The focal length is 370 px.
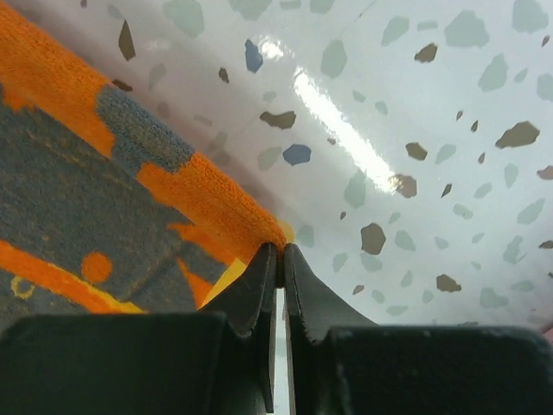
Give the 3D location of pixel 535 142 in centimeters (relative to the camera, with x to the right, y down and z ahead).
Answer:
(15.1, -3.8, 21.0)

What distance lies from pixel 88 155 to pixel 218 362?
19.5 cm

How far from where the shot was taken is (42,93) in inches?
6.76

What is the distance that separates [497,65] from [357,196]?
10.3cm

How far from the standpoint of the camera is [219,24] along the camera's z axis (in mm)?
188

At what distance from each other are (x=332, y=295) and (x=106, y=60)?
0.17m

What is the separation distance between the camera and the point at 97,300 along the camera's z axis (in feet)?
0.77

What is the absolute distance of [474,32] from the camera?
0.19 meters

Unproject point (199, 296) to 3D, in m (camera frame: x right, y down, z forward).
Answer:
(-0.048, 0.056, 0.233)

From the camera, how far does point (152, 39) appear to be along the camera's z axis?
0.622ft

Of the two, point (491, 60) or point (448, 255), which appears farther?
point (448, 255)

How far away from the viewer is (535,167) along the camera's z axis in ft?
0.70

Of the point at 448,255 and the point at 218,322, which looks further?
the point at 448,255

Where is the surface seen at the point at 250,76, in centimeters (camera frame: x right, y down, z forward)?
(-1.4, -6.9, 19.6)

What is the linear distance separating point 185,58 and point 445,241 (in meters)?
0.19

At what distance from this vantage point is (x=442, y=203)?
22.1 cm

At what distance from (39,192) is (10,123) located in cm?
3.9

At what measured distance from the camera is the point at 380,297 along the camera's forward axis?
0.792 ft

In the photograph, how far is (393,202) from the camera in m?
0.22

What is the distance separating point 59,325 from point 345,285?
218 mm

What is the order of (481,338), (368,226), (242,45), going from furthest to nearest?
(368,226), (242,45), (481,338)

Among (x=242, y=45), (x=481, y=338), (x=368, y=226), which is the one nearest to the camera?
(x=481, y=338)

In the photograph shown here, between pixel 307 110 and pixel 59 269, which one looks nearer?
pixel 307 110
